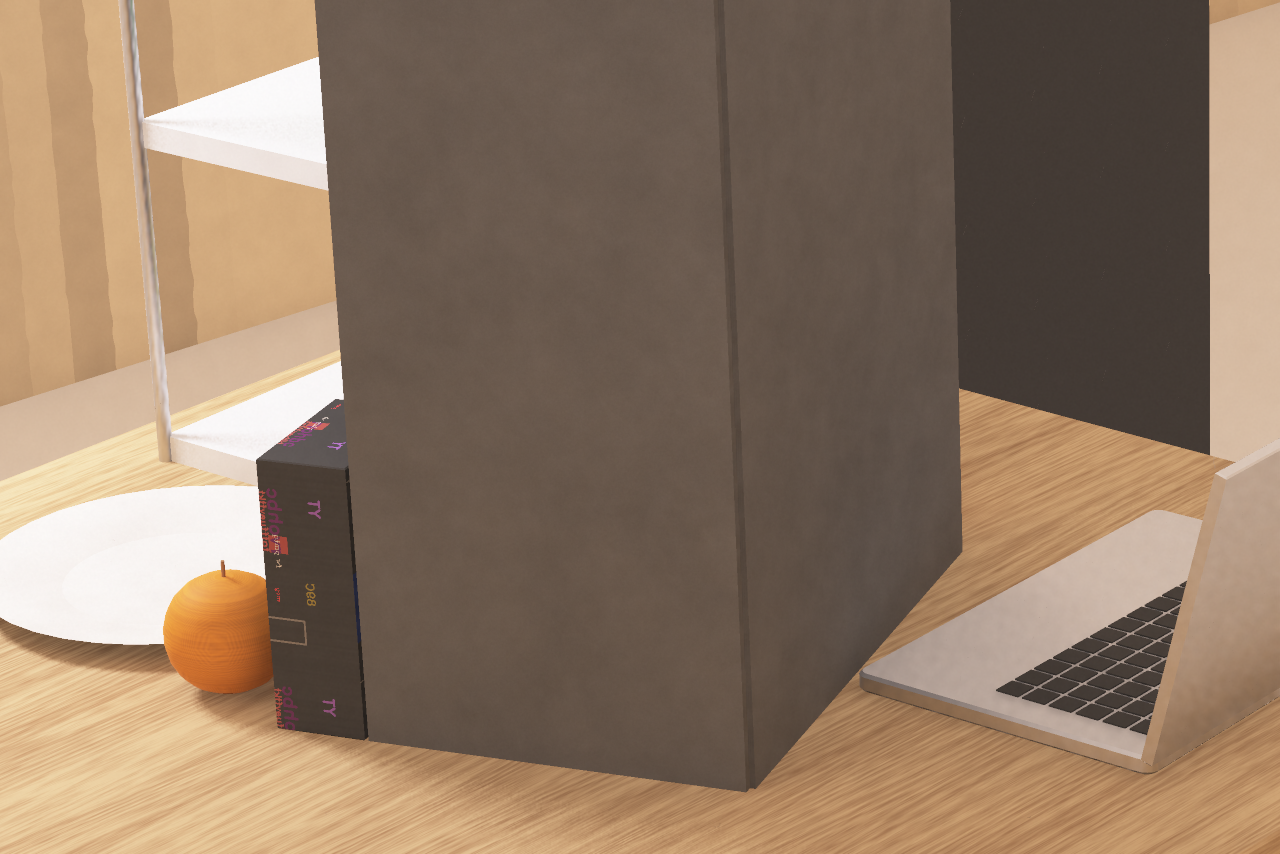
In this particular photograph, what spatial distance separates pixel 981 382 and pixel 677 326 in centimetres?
207.1

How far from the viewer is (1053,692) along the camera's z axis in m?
2.723

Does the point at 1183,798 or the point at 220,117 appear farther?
the point at 220,117

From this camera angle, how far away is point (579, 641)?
8.705 feet

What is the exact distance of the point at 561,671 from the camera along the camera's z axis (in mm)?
2665

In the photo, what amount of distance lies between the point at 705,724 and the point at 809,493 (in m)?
0.150

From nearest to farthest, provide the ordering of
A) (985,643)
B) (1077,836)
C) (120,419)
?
(1077,836) → (985,643) → (120,419)

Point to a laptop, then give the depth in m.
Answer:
(1114, 635), 2.796 m

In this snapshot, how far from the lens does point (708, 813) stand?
2622 millimetres

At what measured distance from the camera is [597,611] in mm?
2641

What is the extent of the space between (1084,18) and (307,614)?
2050 millimetres

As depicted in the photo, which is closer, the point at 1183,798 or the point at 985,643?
the point at 1183,798

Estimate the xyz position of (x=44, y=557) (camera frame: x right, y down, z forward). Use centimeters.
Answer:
(-38.3, 8.4, 299.7)

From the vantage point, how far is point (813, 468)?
268.6cm

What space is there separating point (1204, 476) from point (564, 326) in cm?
63.8

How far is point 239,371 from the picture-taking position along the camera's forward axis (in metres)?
5.782

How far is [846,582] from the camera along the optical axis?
276.0cm

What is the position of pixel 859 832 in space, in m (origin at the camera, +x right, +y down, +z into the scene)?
(0.122, 0.226, 2.591)
